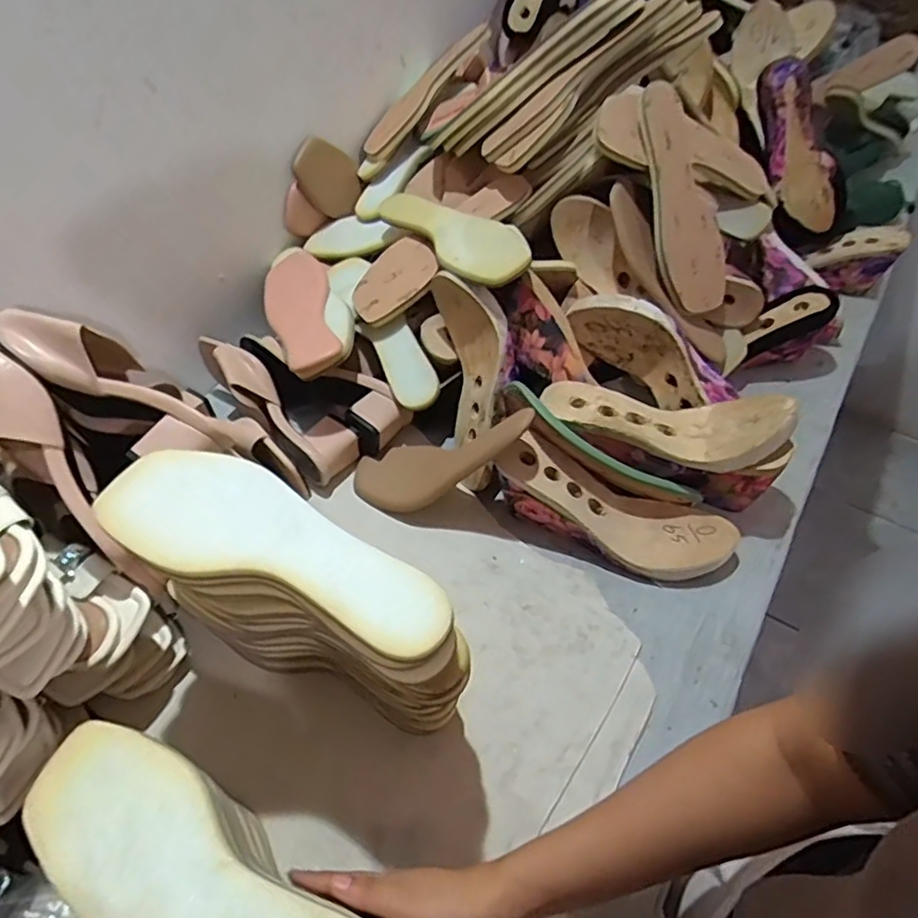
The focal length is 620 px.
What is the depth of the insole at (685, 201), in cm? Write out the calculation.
Endpoints: (663, 81), (700, 316)
Real span ≈ 26.4 cm
Apparent span = √((700 - 663)² + (316 - 81)²) = 238 px
Depth = focal length · real span / apparent span = 620 · 26.4 / 238 = 68.8 cm
